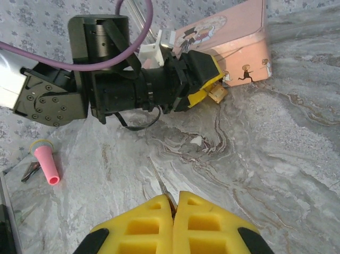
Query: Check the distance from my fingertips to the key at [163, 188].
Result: about 20.4 centimetres
